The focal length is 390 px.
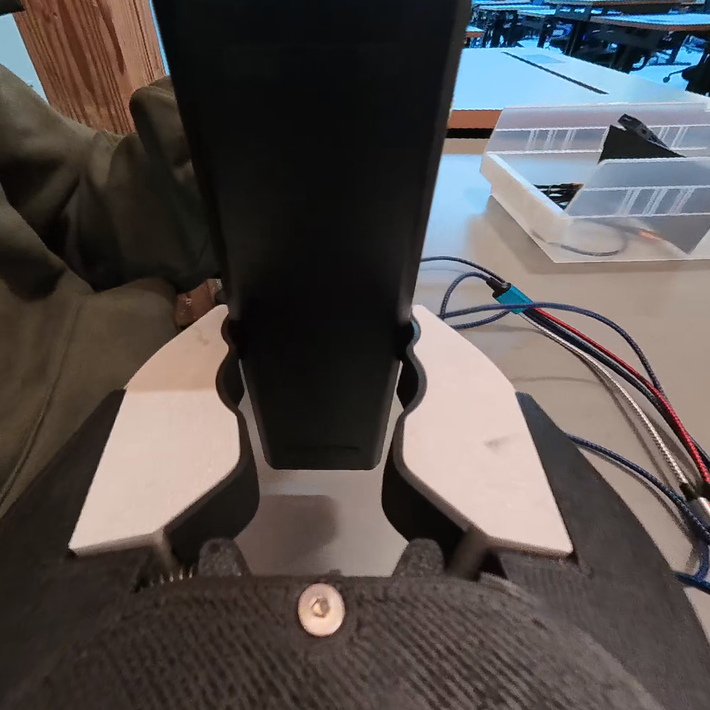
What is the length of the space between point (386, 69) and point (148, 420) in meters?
0.080

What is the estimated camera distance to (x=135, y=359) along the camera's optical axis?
0.824ft

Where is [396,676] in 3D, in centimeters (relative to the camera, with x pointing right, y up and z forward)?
(0.4, -3.6, 4.7)

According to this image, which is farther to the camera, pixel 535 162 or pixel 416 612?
pixel 535 162

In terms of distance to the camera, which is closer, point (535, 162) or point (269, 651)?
point (269, 651)

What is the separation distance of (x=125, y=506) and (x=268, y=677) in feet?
0.118

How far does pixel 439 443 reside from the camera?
81mm

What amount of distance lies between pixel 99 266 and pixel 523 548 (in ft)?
1.274

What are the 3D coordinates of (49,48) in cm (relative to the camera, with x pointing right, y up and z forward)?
(-53.3, 53.5, 61.1)

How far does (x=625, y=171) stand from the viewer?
33.6 centimetres

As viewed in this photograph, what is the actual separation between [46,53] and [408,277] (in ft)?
3.000

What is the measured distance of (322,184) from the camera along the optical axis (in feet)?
0.257

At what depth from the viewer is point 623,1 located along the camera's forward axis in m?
3.236

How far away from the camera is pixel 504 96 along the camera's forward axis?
83.2cm

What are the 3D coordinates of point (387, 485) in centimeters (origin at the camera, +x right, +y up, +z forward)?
(0.6, -2.6, 8.1)

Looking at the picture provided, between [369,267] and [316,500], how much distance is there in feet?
0.515

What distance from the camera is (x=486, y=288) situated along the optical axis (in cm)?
37.1

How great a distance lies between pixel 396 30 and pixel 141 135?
11.11 inches

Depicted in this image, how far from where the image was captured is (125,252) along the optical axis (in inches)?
12.52

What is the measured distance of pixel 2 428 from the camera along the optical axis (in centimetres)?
17.6
